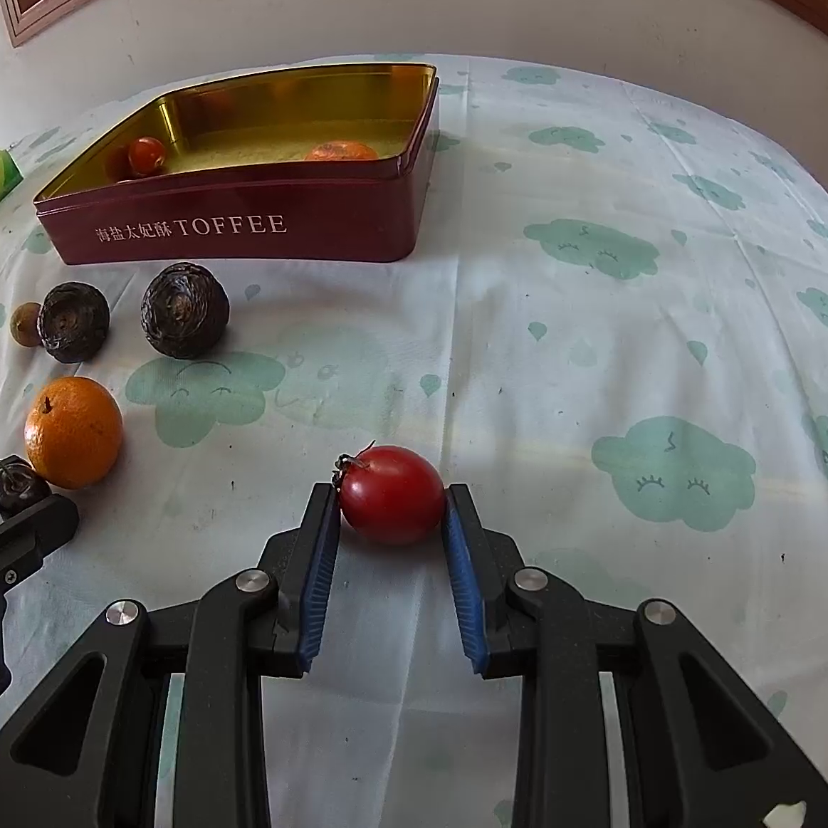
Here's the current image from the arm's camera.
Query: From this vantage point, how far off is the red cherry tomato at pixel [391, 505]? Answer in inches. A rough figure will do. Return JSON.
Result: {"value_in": 4}
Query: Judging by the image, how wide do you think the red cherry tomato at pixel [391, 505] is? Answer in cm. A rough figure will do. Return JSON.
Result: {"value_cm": 3}
